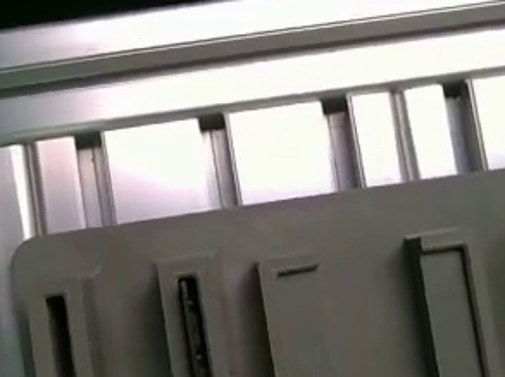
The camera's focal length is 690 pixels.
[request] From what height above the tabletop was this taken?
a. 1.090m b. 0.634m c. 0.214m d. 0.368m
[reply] c
